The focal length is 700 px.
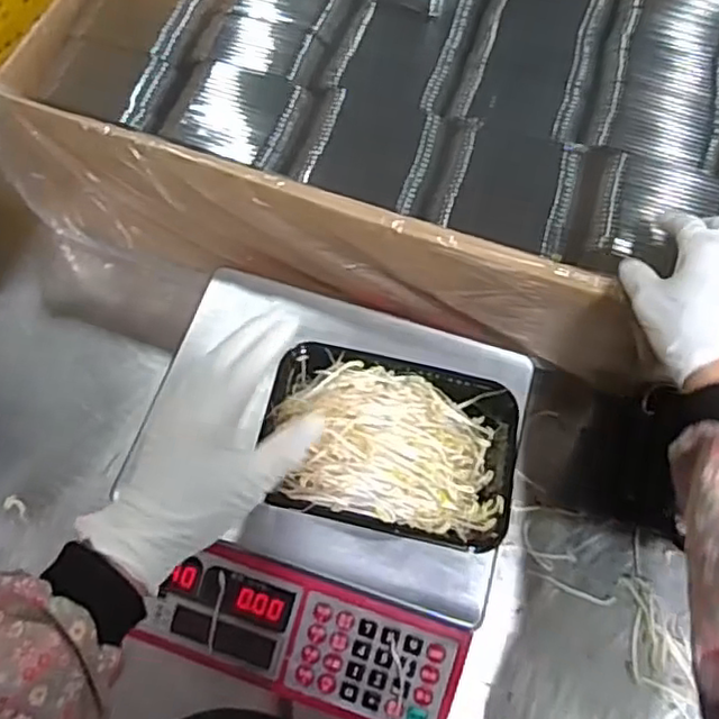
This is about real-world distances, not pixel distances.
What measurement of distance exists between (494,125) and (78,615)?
69.5cm

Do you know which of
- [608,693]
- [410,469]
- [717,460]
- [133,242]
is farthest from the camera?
[133,242]

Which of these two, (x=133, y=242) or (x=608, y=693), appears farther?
(x=133, y=242)

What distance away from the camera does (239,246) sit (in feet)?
2.102

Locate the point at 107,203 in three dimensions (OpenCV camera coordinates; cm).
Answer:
(-24.7, -15.6, 66.5)

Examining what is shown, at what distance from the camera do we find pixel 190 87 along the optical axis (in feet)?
2.003

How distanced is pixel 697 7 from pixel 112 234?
2.066ft

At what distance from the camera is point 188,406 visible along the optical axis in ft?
1.417

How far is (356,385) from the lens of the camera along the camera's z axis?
0.528m

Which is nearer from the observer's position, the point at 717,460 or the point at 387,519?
the point at 717,460

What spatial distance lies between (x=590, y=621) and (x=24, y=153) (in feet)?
2.209

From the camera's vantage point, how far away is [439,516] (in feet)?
1.629

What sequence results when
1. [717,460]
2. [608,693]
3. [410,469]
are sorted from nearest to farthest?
1. [717,460]
2. [410,469]
3. [608,693]

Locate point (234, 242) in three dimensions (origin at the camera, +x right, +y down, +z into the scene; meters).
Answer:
(-0.117, -0.113, 0.636)

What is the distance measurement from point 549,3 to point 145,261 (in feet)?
1.748

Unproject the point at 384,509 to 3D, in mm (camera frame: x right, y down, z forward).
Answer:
(17, 98, 498)

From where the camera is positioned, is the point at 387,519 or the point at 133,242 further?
the point at 133,242

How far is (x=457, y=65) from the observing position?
0.628 metres

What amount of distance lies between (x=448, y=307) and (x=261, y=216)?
7.12 inches

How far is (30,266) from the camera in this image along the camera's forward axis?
2.388 feet

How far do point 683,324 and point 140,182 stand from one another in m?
0.449

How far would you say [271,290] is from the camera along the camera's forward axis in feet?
2.039

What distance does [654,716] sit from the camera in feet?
2.024
